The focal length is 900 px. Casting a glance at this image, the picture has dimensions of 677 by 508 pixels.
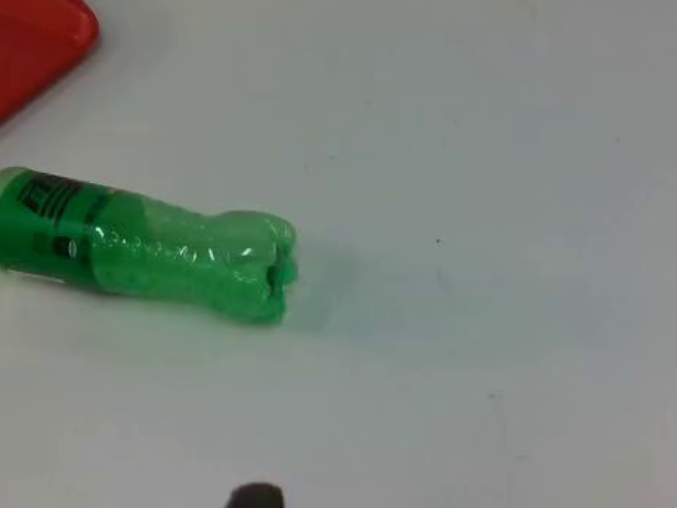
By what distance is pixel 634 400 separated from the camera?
0.45 metres

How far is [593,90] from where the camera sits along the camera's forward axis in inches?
24.48

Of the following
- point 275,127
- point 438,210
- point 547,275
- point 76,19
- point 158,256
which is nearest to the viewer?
point 158,256

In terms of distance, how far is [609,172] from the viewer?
566mm

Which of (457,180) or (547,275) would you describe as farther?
(457,180)

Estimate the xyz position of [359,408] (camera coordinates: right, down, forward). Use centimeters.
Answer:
(1.1, 7.8, 45.1)

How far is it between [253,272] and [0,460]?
0.505 feet

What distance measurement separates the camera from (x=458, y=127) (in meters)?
0.60

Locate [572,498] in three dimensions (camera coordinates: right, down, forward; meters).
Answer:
(0.108, 0.113, 0.415)

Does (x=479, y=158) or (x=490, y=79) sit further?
(x=490, y=79)

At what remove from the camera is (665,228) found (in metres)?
0.53

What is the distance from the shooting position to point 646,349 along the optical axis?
472 millimetres

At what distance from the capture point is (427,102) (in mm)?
620

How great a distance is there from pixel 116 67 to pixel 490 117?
0.27 m

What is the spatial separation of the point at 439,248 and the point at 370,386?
106 millimetres

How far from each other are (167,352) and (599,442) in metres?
0.23

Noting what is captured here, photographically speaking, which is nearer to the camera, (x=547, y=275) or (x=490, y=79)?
(x=547, y=275)

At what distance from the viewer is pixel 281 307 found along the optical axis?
0.48 meters

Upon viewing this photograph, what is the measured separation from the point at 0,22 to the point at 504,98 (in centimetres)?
38.1

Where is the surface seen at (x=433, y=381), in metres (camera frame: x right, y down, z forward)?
(0.049, 0.066, 0.461)

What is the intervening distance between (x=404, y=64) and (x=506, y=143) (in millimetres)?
109

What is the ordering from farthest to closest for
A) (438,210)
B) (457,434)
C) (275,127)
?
(275,127), (438,210), (457,434)

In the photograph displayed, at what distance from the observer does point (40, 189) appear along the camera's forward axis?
18.96 inches
